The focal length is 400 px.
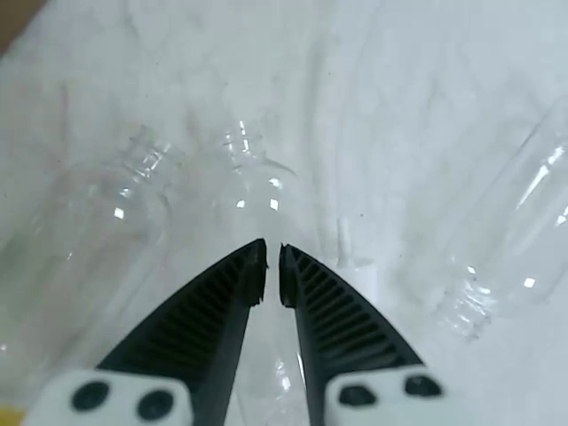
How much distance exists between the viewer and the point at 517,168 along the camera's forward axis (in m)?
0.176

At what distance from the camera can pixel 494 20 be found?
168mm

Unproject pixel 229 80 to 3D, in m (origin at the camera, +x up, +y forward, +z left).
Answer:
(0.051, 0.162, 0.020)

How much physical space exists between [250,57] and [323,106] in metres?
0.035

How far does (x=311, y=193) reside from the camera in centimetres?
16.5

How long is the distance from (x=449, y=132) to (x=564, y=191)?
0.059m

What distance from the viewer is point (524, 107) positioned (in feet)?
0.570

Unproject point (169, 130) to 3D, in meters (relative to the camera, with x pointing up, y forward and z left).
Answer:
(0.030, 0.159, 0.044)

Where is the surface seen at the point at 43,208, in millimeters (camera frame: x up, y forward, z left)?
(0, 154, 90)

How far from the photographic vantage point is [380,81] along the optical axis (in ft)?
0.543

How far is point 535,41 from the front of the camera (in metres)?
0.167

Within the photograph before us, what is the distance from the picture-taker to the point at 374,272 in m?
0.170

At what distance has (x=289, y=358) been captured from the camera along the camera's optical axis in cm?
16.9

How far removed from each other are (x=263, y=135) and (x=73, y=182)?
0.247 feet

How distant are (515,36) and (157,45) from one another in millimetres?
146

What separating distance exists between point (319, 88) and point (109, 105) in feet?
0.270

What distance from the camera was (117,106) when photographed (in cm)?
15.6

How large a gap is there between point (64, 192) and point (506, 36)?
18.9 cm
